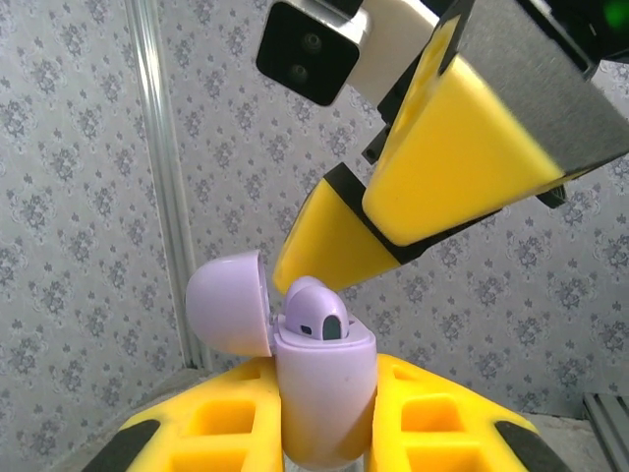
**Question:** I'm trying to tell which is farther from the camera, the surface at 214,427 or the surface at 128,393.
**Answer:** The surface at 128,393 is farther.

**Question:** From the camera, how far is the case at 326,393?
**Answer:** Roughly 0.069 m from the viewpoint.

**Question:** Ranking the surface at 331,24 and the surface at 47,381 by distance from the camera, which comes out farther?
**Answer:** Probably the surface at 47,381.

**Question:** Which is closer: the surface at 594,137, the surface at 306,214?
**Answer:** The surface at 594,137 is in front.

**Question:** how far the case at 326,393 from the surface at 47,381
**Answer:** Best guess: 0.662 m.

